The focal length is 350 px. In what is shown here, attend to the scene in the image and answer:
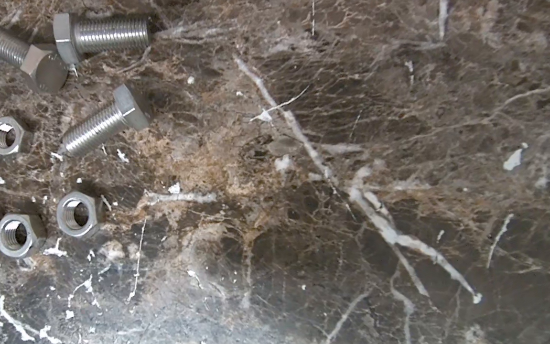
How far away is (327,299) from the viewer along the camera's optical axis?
0.637 ft

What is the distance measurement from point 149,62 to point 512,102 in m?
0.191

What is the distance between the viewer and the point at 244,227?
0.195m

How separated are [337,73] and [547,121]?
4.09 inches

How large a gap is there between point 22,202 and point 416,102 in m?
0.230

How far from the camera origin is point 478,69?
21.0 centimetres

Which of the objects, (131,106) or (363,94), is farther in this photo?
(363,94)

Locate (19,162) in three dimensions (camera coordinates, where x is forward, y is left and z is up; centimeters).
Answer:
(19.2, 15.6, 0.6)

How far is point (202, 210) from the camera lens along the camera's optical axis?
0.195m

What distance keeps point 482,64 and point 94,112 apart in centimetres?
20.9

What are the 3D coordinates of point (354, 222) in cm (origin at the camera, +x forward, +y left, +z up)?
(19.9, -4.0, -2.6)

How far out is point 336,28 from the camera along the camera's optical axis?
20.8 cm

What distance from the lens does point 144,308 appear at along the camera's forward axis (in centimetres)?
18.8

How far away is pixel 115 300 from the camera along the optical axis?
0.187m

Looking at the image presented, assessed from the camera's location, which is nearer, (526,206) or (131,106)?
(131,106)

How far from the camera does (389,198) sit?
0.660 ft

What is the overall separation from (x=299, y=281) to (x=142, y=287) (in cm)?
8.8

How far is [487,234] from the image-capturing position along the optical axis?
20.2 cm

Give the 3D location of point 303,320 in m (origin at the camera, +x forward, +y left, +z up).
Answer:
(0.193, -0.015, -0.075)

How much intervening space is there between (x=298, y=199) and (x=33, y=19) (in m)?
0.189
